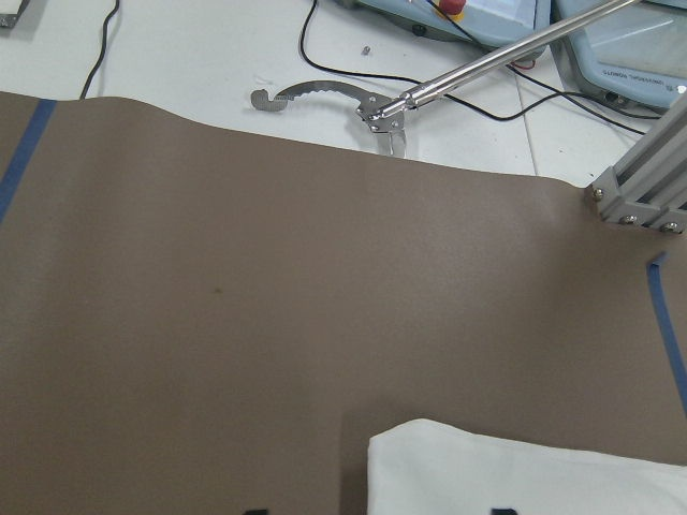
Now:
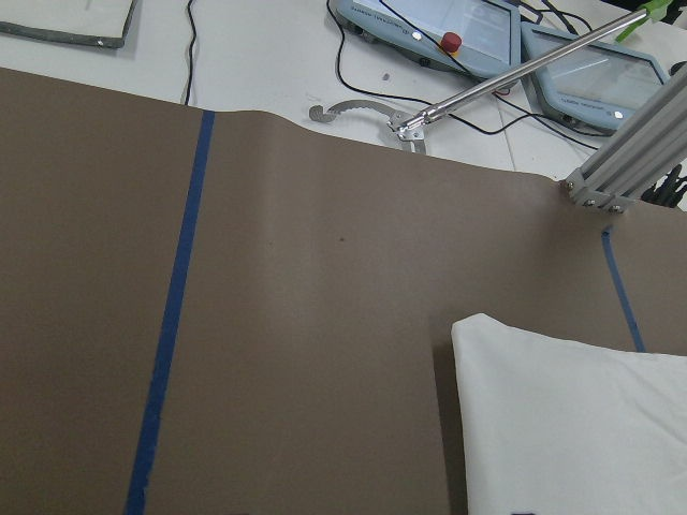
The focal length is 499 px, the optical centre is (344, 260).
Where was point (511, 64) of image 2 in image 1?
[535, 28]
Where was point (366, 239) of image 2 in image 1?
[257, 289]
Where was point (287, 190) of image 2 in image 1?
[141, 214]
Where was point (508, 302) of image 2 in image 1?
[483, 386]
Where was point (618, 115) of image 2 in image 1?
[683, 90]
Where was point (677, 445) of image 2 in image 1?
out of view
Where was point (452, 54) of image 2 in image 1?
[453, 17]
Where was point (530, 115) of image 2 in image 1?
[561, 94]
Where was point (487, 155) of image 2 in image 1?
[497, 147]
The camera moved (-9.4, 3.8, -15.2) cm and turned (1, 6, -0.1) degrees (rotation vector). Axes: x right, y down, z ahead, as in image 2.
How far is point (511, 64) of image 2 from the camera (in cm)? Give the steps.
Same point in image 1: (535, 28)
Lens distortion: small
Corrected for the turn = (535, 28) rotated by (-1, -6, 0.1) degrees = (476, 46)
Shift in x = 476 − 511 = -35 px
Pixels from centre = 476 − 344 = 132 px
Depth = (focal length × move right − pixels from centre × move ahead) / shift = (499 × (-9.4) − 132 × (-15.2)) / (-35) = (-4690.6 − (-2006.4)) / (-35) = -2684.2 / (-35) = 76.7 cm
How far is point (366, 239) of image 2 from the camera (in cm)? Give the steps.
Same point in image 1: (257, 289)
Lens distortion: small
Corrected for the turn = (257, 289) rotated by (-1, -6, 0.1) degrees = (202, 298)
Shift in x = 202 − 366 = -164 px
Pixels from centre = 202 − 344 = -142 px
Depth = (focal length × move right − pixels from centre × move ahead) / shift = (499 × (-9.4) − (-142) × (-15.2)) / (-164) = (-4690.6 − 2158.4) / (-164) = -6849 / (-164) = 41.8 cm
